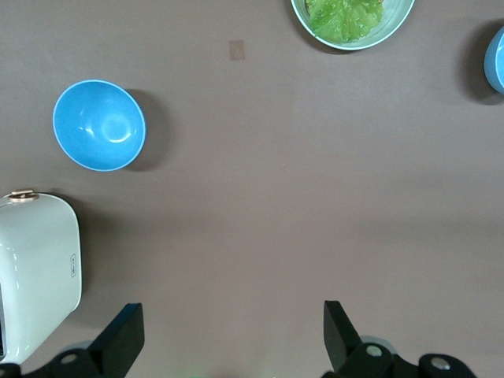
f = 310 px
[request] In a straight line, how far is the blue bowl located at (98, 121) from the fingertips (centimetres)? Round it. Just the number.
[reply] 45
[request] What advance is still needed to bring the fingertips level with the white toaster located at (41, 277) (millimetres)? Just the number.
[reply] 269
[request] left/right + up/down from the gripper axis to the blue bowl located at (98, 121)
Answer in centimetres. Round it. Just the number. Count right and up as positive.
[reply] (-24, 15)
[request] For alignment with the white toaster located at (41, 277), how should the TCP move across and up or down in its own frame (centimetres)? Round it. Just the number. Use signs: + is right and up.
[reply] (-30, -9)
